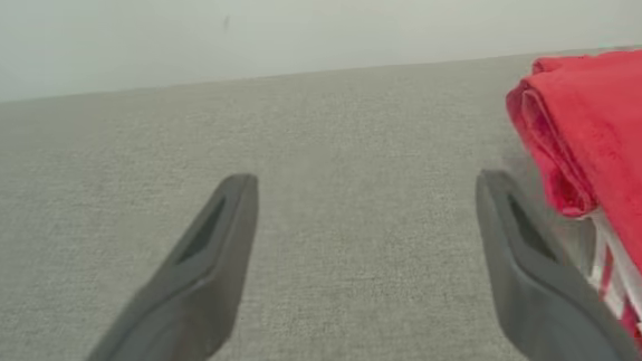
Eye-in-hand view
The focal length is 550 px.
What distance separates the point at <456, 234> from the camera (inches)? Close to 10.5 in.
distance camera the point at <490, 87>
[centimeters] 40.0 cm or so.
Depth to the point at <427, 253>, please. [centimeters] I'd say 26.0 cm.
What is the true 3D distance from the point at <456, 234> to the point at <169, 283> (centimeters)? That's roughly 20.3 cm.
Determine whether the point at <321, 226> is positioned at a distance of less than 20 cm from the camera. Nope.
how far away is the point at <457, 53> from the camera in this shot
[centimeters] I'd say 61.9 cm.
